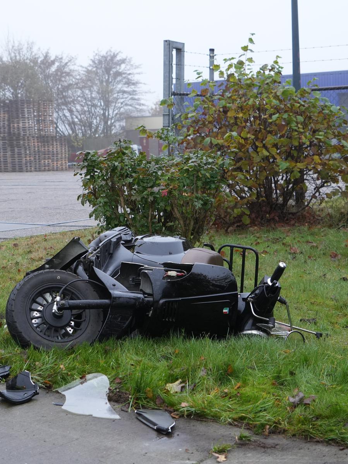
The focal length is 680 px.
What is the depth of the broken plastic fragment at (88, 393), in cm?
385.9
